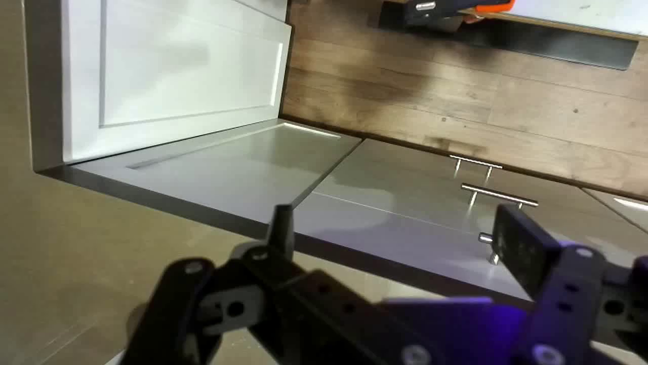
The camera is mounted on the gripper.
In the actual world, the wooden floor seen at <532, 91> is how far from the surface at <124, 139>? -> 110.5 cm
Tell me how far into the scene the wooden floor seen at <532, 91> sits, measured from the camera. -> 112.4 cm
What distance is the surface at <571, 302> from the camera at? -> 8.7 cm
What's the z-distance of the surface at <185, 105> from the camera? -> 71.5 cm
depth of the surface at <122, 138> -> 56.9 cm
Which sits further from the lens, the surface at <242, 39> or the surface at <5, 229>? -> The surface at <242, 39>
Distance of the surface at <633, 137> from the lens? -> 108.9 cm
